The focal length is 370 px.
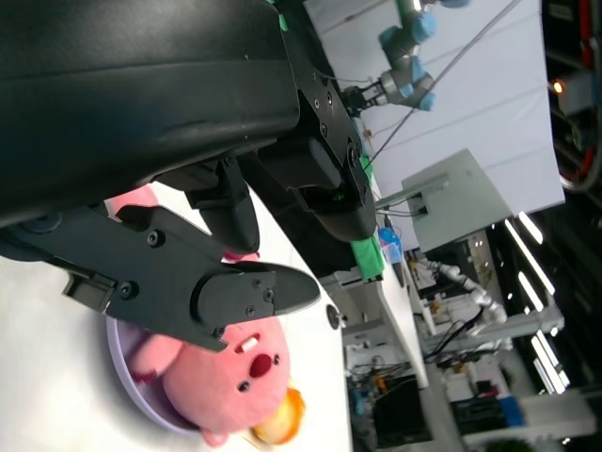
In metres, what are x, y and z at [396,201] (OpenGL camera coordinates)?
(0.398, 0.106, -1.645)

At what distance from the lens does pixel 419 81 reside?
131.6cm

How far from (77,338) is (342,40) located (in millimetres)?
1945

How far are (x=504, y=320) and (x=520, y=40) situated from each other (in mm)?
1559

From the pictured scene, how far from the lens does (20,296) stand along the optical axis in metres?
0.254

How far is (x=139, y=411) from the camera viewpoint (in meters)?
0.311

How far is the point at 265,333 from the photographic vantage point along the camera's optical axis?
0.329 metres

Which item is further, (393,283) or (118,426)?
(393,283)

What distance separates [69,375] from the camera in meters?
0.267

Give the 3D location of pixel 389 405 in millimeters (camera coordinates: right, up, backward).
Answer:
(589, -1262, -2611)

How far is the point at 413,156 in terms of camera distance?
2209mm

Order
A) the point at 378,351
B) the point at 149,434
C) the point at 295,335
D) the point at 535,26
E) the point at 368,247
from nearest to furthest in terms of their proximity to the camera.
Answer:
the point at 149,434 → the point at 295,335 → the point at 368,247 → the point at 535,26 → the point at 378,351

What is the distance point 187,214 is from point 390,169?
1.921m

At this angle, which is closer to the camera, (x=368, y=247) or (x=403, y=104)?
(x=368, y=247)

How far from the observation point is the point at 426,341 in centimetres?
263.8

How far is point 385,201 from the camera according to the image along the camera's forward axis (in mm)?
1637

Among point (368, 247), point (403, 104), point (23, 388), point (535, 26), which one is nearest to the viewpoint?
point (23, 388)

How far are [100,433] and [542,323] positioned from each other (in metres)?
2.563

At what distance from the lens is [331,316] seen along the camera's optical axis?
0.848 meters

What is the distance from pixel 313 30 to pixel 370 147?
788mm

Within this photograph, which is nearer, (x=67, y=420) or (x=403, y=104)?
(x=67, y=420)

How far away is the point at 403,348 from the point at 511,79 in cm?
154.8

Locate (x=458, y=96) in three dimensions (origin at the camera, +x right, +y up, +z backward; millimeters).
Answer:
(831, 707, -2022)
